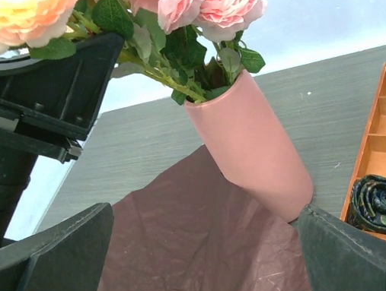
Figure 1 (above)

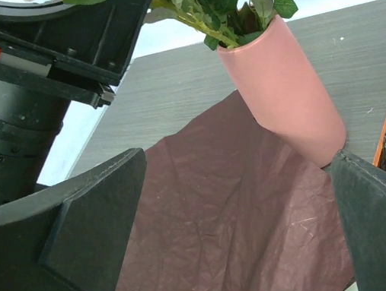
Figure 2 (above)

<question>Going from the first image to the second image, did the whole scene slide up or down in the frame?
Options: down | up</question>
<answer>up</answer>
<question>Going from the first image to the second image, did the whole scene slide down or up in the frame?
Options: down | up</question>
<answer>up</answer>
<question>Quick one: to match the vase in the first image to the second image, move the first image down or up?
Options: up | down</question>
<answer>up</answer>
